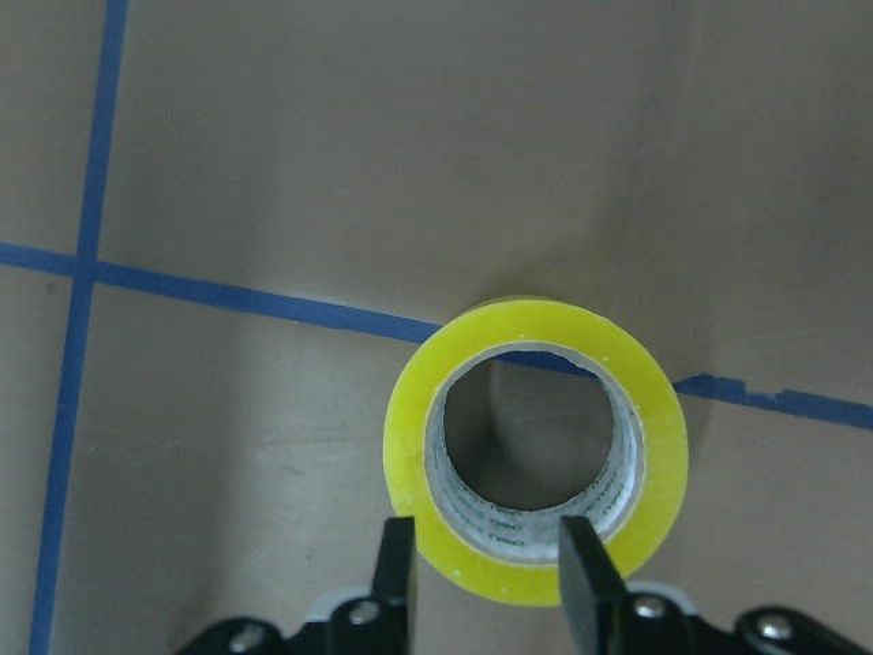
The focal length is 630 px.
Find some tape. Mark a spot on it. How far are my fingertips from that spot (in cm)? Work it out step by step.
Where the fingertips would meet: pixel (487, 560), depth ≈ 16.0 cm
Tape: pixel (493, 549), depth ≈ 23.4 cm
Forward = object depth − fingertip depth = 23.4 − 16.0 = 7.4 cm
Right of the fingertips ≈ 0.7 cm
Down from the fingertips ≈ 2.4 cm
Total distance = √(forward² + right² + down²) = √(7.4² + 0.7² + 2.4²) = 7.8 cm
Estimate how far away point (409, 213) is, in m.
0.27
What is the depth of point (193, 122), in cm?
27.8
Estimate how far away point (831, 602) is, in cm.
26.7
